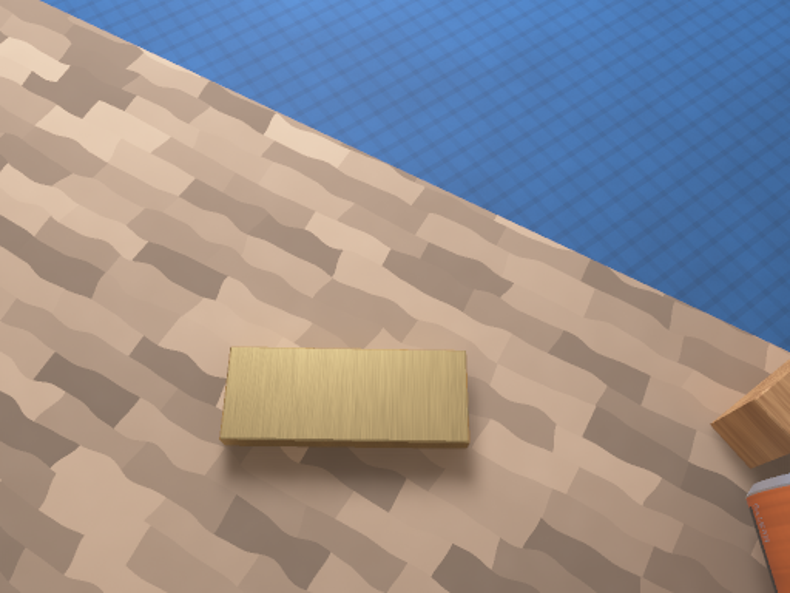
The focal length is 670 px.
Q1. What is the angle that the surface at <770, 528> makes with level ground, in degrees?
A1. 89

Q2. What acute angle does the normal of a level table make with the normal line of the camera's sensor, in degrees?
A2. 25

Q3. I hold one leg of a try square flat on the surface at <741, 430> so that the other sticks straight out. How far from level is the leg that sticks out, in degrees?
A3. 0

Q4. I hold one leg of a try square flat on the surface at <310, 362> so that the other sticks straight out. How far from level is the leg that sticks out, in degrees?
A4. 90

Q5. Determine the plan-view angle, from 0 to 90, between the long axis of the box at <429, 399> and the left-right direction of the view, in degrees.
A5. 0

